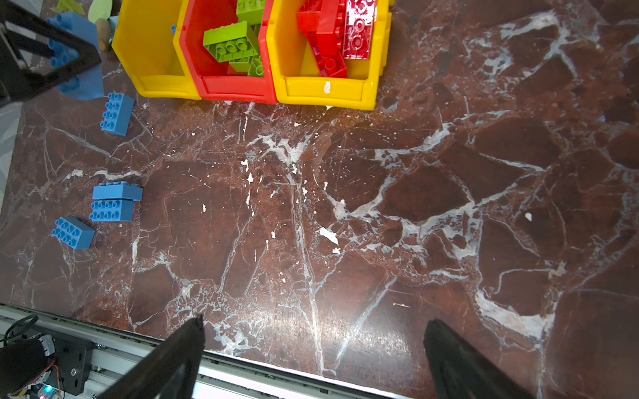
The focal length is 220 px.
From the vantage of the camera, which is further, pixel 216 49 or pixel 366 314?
pixel 216 49

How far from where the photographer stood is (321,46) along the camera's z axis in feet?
0.855

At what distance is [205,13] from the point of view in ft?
0.962

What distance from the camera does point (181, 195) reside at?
345 mm

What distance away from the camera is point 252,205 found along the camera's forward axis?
0.308m

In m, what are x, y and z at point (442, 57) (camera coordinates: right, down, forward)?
(0.153, -0.158, 0.263)

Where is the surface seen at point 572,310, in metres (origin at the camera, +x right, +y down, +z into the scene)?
(0.239, 0.093, 0.205)

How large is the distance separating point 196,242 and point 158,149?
16.5cm

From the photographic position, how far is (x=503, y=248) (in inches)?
8.86

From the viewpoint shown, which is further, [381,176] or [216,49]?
[216,49]

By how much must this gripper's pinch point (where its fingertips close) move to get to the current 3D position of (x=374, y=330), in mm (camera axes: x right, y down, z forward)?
(71, 84, 154)

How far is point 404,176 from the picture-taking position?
0.850 ft

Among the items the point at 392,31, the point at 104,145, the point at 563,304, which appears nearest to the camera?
the point at 563,304

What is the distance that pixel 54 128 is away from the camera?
45.6 cm

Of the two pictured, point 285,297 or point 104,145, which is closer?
point 285,297

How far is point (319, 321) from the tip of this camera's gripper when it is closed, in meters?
0.190

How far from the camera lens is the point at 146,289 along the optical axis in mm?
342

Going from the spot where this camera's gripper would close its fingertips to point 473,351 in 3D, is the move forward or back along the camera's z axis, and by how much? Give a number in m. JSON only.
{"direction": "back", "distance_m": 0.022}

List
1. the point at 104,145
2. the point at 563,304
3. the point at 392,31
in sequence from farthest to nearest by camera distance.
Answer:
the point at 104,145 > the point at 392,31 > the point at 563,304

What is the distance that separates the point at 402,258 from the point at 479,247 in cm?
7.6

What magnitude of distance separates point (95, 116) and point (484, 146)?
0.630 metres

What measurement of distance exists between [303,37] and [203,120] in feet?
0.613

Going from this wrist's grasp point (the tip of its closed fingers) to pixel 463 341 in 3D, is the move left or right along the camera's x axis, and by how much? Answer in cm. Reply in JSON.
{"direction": "right", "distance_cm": 5.3}

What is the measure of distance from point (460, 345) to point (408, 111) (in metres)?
0.249

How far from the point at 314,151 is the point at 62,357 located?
506 mm

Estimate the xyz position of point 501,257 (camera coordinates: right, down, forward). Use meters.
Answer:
(0.190, 0.053, 0.224)

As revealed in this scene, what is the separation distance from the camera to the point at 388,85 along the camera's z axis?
27.7cm
